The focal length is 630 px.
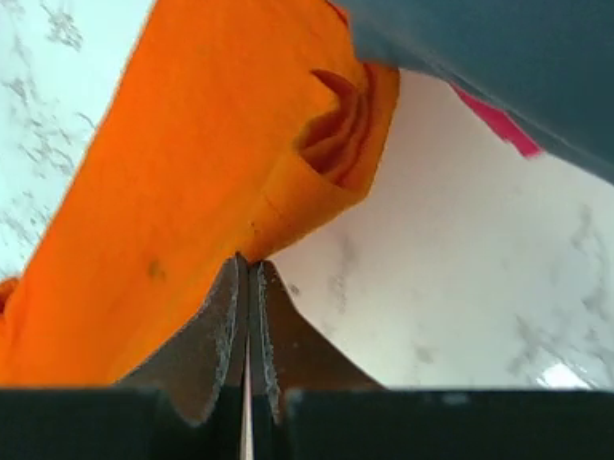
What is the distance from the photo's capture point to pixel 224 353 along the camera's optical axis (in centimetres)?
9.0

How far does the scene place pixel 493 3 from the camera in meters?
0.160

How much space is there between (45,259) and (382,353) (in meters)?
0.289

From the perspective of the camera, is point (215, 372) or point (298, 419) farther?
point (215, 372)

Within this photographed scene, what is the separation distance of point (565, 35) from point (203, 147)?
0.783ft

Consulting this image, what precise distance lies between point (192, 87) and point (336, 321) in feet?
0.514

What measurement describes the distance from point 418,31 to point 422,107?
111 millimetres

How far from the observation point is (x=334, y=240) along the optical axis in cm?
31.9

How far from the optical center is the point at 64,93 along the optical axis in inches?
18.13

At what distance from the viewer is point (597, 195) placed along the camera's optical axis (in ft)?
0.801

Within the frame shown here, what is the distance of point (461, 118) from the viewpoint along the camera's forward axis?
27.4 cm

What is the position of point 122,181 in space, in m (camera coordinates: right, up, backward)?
(-0.122, 0.032, -0.404)

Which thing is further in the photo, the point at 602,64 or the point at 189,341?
the point at 602,64

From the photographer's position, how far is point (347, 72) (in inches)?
11.60

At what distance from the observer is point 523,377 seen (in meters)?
0.268

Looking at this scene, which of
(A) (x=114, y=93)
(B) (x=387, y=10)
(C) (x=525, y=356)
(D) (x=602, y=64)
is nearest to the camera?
(D) (x=602, y=64)

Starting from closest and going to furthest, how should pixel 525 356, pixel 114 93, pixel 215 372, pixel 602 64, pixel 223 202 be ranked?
1. pixel 215 372
2. pixel 602 64
3. pixel 525 356
4. pixel 223 202
5. pixel 114 93

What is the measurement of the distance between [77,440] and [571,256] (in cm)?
24.8

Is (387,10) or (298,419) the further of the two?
(387,10)

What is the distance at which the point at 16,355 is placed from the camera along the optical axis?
492mm

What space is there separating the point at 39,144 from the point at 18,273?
0.118m

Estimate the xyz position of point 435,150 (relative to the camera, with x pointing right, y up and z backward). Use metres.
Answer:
(0.057, 0.036, -0.282)

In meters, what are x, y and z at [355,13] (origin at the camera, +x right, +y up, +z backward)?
(0.015, 0.067, -0.192)
